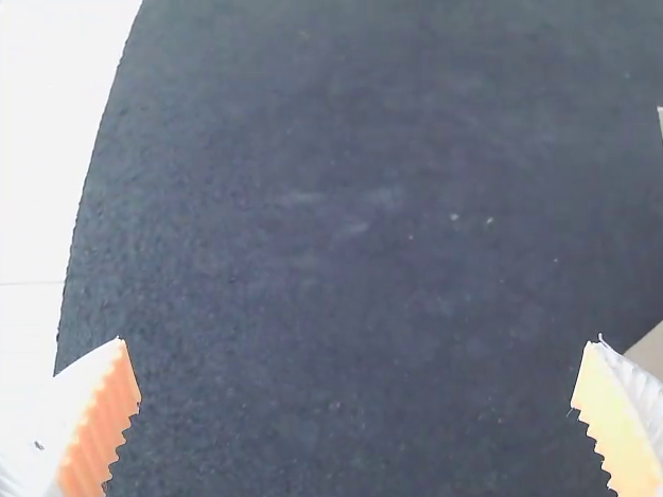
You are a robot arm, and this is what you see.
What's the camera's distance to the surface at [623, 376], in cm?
I'd estimate 10.7 cm.
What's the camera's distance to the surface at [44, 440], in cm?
I'd estimate 9.0 cm.
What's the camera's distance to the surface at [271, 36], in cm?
I'd estimate 51.2 cm.
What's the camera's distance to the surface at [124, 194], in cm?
I'd estimate 43.2 cm.
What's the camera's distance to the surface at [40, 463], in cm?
I'd estimate 8.4 cm.
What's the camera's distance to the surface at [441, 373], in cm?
I'd estimate 35.7 cm.
